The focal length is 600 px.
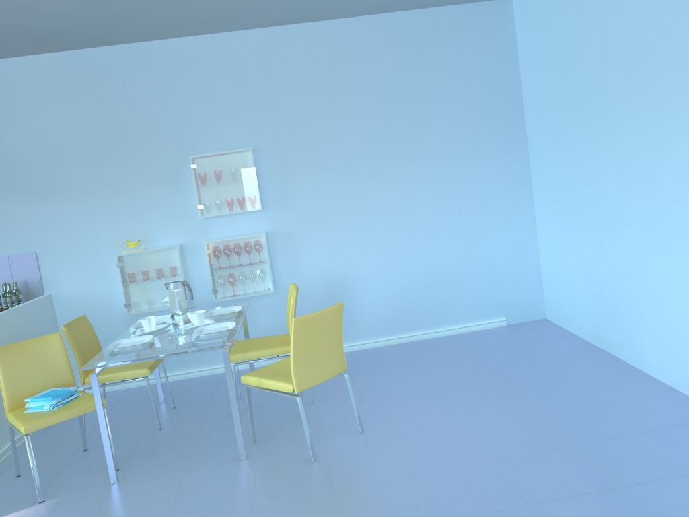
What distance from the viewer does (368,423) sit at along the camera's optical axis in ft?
10.5

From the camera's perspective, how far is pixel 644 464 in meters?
2.38

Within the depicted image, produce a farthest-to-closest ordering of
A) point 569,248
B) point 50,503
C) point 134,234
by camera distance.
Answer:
point 134,234, point 569,248, point 50,503

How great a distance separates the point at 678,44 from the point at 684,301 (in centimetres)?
119

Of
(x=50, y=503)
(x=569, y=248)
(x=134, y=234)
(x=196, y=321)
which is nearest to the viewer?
(x=50, y=503)

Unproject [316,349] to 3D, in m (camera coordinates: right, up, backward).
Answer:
(-0.14, -0.44, -2.89)

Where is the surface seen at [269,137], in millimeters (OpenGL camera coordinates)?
(-560, 901, -4453)

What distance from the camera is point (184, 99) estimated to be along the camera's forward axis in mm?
4364

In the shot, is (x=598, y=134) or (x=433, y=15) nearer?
(x=598, y=134)

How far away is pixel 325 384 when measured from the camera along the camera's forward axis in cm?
396

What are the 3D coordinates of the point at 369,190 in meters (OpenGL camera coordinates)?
(0.19, 0.52, -4.56)

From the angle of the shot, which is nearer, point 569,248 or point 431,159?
point 569,248

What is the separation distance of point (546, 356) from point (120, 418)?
279 centimetres

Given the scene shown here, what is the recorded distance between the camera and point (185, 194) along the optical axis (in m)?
4.43

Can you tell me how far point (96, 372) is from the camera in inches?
113

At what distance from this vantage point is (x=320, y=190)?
4529 millimetres

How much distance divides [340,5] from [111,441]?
3.10 metres

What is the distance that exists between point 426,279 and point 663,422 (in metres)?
2.20

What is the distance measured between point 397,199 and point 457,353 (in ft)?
4.08

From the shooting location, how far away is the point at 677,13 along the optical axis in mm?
2641

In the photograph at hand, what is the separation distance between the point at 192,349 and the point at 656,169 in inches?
96.5

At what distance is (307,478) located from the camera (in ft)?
8.76

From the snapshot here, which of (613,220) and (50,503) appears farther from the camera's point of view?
(613,220)
